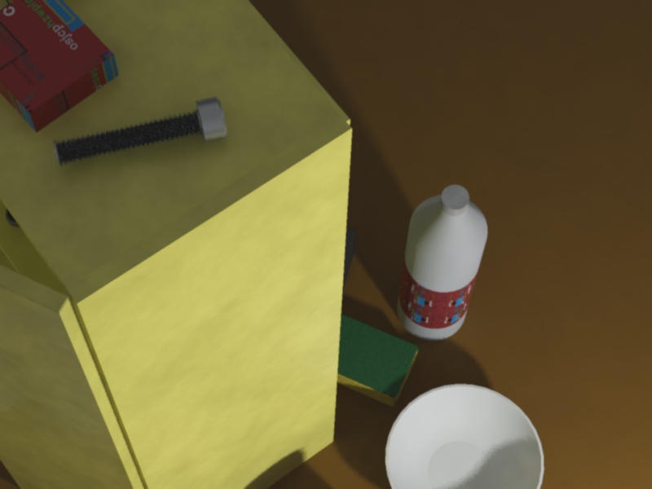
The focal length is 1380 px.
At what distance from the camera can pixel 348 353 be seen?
1.695 meters

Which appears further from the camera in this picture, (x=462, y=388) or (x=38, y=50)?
(x=462, y=388)

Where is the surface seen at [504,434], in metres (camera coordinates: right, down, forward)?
(0.216, 0.230, 1.672)

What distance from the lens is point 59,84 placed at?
97.8cm

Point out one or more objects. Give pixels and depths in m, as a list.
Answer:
- sponge (373, 360): 1.692 m
- bolt (152, 132): 0.970 m

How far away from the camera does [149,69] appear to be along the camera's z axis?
3.342 ft

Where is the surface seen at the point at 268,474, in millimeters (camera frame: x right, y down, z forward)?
(-67, 269, 1617)

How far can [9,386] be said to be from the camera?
1.201 m

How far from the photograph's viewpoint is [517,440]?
5.446 feet

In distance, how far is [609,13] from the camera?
1.961 meters

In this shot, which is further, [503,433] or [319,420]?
[503,433]

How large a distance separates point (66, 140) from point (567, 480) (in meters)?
0.905

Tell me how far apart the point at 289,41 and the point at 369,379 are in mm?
524

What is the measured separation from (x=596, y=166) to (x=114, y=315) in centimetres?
101.7

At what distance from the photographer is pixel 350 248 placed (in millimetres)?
1723

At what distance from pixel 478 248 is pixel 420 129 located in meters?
0.376

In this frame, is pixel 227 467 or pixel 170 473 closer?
pixel 170 473

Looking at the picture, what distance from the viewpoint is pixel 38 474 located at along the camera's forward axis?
1512 millimetres
